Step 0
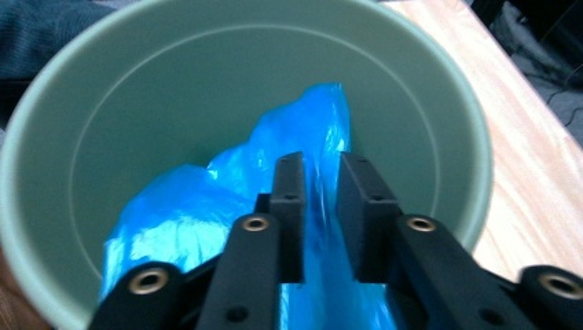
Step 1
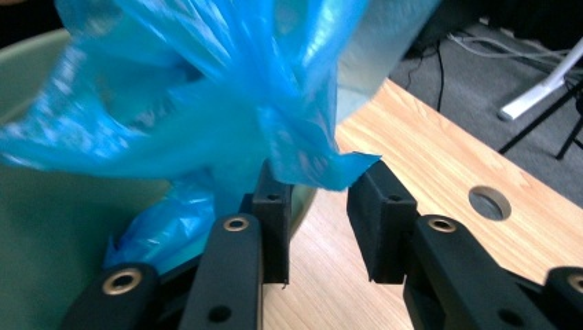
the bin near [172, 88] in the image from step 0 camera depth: 19.3 centimetres.
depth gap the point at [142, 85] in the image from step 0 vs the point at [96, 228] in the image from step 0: 2.7 centimetres.
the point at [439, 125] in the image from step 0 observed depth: 16.3 centimetres.
